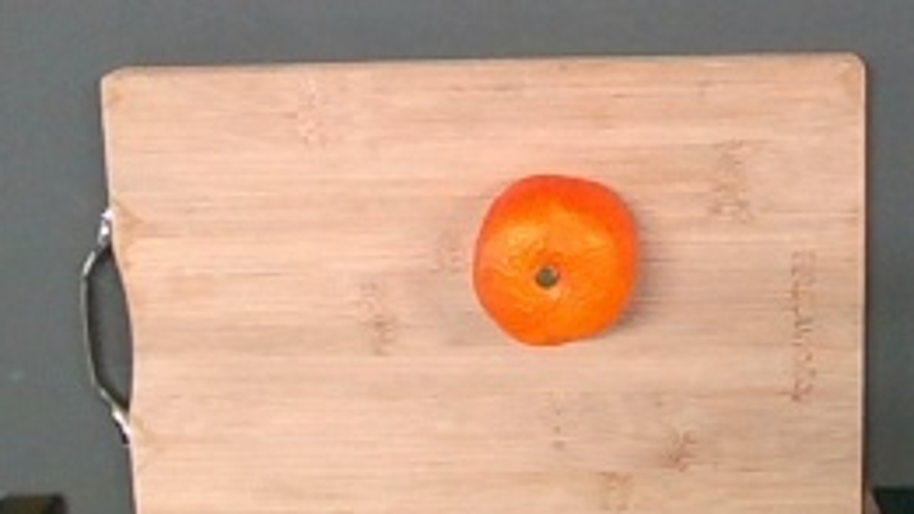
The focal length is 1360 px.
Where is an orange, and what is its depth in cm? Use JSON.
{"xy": [555, 253], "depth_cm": 53.3}
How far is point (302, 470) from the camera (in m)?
0.615
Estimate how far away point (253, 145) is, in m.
0.592
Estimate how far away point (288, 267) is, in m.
0.600
